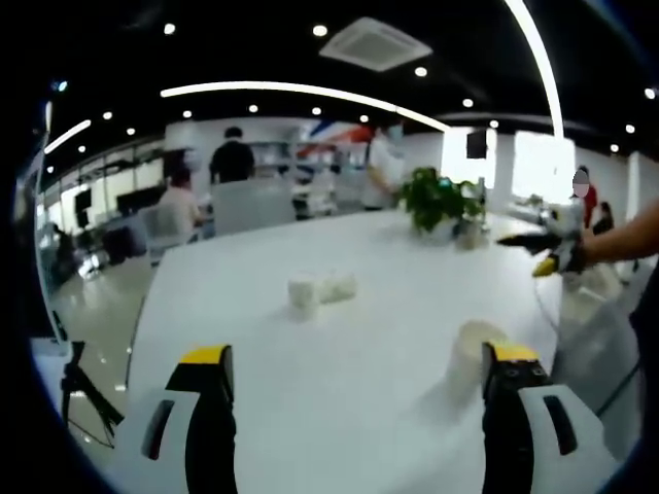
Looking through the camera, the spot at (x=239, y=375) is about 0.27 m away.
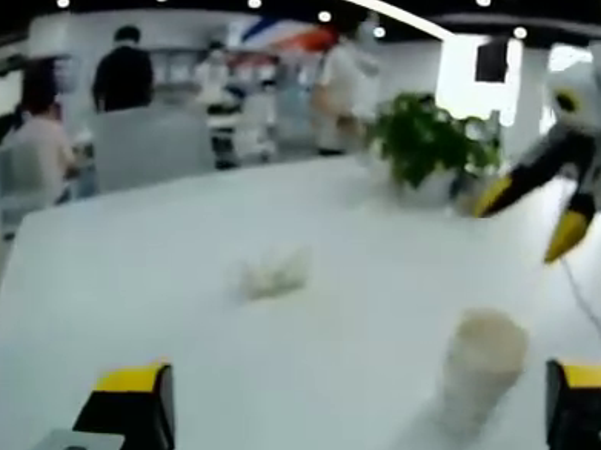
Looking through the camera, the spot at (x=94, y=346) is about 0.35 m away.
